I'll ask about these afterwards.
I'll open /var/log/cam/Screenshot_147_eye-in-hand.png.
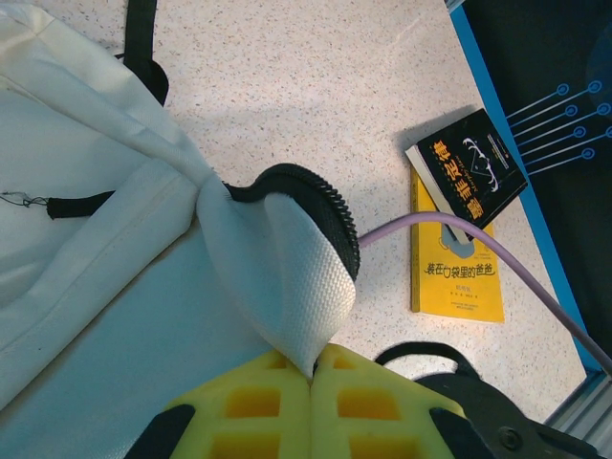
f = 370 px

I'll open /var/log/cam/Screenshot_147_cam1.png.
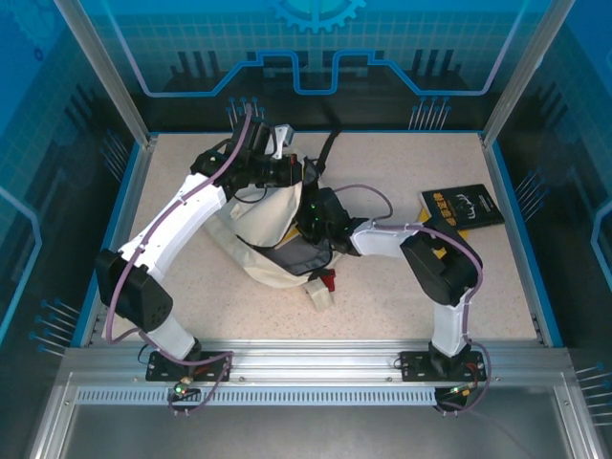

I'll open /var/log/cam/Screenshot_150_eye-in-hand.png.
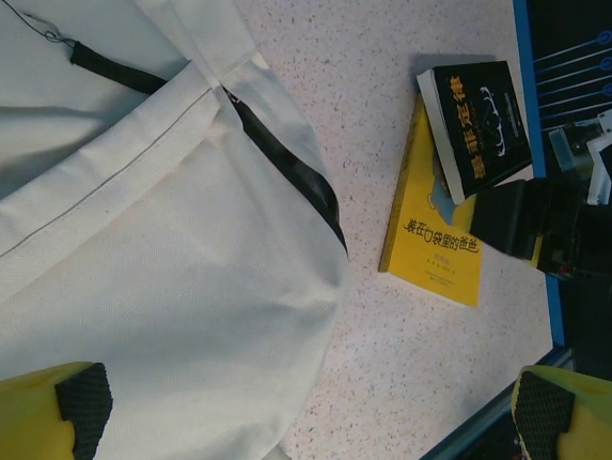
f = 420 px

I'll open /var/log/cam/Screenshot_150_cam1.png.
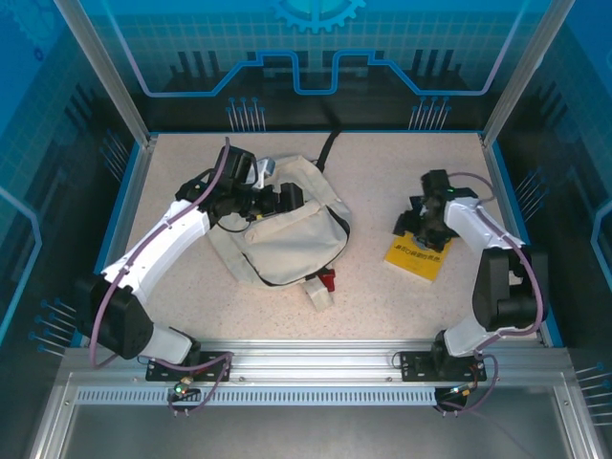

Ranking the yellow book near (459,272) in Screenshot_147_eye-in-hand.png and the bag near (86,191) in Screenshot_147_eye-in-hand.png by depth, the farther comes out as the yellow book.
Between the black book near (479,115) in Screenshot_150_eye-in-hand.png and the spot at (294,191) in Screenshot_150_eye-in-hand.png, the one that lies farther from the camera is the black book near (479,115) in Screenshot_150_eye-in-hand.png.
